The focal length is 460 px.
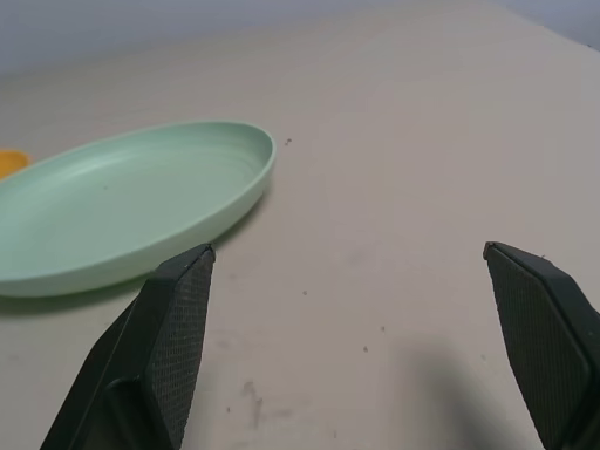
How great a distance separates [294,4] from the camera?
0.765m

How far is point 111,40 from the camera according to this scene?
0.791 m

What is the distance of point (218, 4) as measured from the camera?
765mm

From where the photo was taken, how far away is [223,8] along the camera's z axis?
0.768 meters

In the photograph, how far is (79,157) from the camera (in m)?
0.356
